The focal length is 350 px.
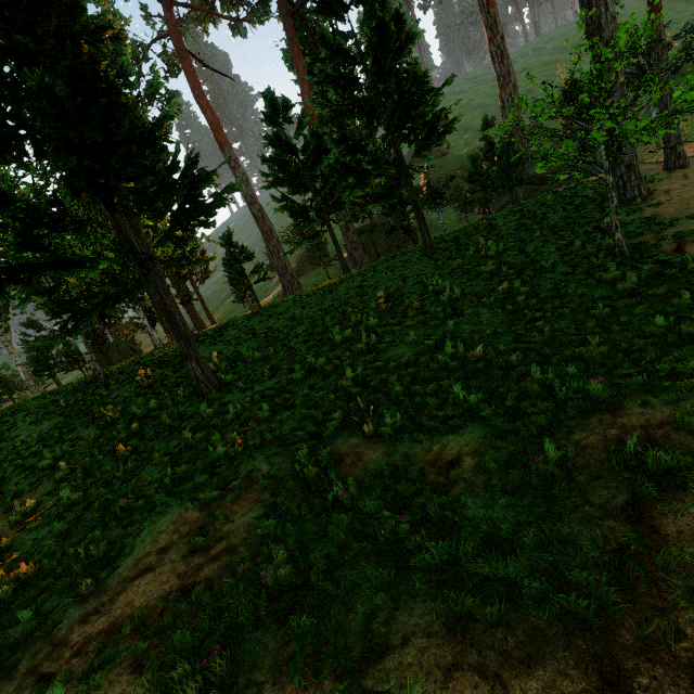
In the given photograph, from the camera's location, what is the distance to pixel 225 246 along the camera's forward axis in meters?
24.4

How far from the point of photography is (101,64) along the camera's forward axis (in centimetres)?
707

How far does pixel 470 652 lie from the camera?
2678 mm

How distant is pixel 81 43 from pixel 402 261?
12186 millimetres

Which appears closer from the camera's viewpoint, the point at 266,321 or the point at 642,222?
the point at 642,222

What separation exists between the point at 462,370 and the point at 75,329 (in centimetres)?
1187

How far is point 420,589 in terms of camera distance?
131 inches

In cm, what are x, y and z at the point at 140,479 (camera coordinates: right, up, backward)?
(-475, -306, -798)

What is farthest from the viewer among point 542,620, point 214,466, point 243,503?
point 214,466

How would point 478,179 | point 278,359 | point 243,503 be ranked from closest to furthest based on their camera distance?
point 243,503
point 278,359
point 478,179

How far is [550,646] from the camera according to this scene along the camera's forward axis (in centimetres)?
252

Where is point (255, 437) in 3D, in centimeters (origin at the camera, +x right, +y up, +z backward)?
(-208, -205, -786)

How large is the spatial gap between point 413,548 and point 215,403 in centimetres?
751

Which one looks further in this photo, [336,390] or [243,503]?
[336,390]

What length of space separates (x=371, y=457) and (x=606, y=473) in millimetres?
3306

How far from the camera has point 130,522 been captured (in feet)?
22.1

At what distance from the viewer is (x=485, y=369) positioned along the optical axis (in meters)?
7.27

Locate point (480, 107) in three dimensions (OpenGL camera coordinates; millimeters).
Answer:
(21215, 37877, -54969)

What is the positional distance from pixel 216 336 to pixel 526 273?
12.8 metres

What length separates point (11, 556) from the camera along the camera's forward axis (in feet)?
23.6

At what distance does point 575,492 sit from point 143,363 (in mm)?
16490

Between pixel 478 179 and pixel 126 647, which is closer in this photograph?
pixel 126 647

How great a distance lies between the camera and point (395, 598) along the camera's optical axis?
11.0 feet
